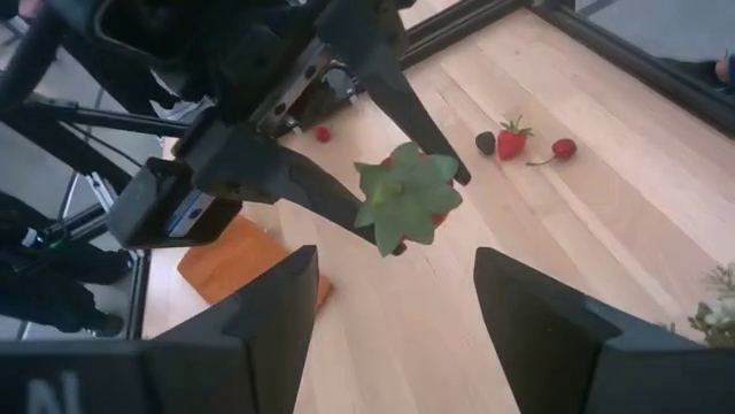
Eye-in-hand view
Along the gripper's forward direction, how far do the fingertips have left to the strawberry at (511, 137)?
332 millimetres
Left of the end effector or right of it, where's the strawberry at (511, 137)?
Right
